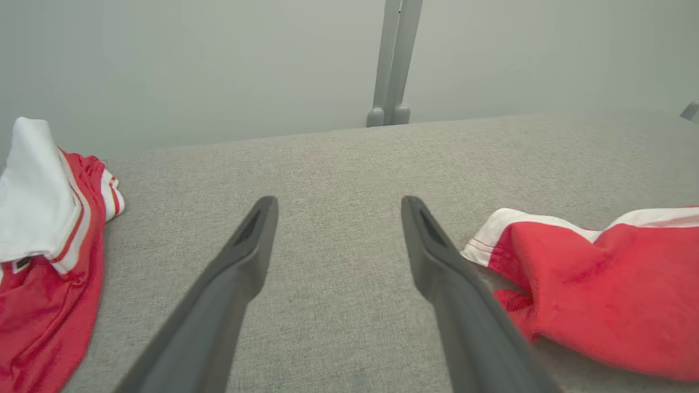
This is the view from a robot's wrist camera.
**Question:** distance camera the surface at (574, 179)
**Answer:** around 336 mm

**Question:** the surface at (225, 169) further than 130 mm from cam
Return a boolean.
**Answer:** true

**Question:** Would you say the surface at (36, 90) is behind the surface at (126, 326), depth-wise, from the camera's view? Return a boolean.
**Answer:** true

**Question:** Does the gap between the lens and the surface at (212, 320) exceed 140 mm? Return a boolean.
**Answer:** false

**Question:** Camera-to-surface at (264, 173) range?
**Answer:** around 314 mm

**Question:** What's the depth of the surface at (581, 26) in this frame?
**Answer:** around 705 mm

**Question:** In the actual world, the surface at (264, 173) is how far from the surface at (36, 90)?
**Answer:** around 515 mm

